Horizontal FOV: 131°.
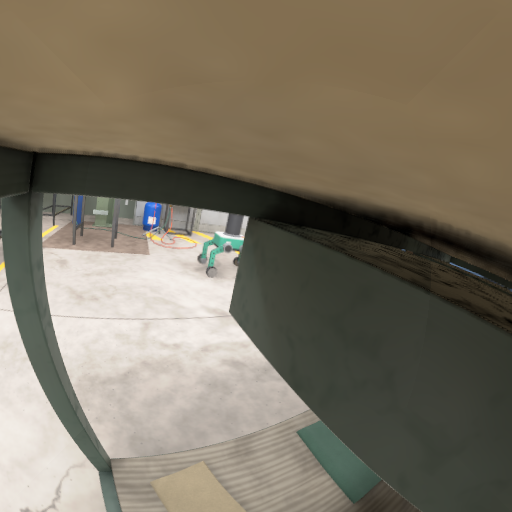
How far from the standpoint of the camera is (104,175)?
0.538 feet

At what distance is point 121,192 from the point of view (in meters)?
0.178

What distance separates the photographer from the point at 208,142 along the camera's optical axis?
80 mm

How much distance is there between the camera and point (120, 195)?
0.585 feet

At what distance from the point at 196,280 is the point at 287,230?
1.874 meters

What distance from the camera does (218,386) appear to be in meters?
0.881

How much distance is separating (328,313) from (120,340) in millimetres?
1179

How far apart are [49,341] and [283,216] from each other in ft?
1.126

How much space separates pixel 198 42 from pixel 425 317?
14.5cm

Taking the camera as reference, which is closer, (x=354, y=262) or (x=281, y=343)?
(x=354, y=262)

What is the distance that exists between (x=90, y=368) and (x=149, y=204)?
2.987 metres

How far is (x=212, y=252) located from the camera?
82.93 inches

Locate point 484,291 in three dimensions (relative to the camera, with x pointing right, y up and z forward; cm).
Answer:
(29.0, -4.5, 17.4)

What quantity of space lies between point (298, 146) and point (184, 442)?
887 millimetres

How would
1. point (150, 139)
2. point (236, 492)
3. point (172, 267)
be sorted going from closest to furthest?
point (150, 139), point (236, 492), point (172, 267)

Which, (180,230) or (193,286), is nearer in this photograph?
(193,286)

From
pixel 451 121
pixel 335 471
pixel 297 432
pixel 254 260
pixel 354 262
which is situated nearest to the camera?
pixel 451 121

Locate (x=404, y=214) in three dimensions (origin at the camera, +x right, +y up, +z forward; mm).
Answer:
(109, 30, 137)

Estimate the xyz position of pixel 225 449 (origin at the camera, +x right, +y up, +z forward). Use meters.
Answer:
(-0.081, -0.514, 0.433)

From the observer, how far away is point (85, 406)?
531mm

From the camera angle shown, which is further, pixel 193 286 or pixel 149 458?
pixel 193 286

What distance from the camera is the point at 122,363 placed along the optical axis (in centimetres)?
82.6

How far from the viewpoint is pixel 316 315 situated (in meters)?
0.173
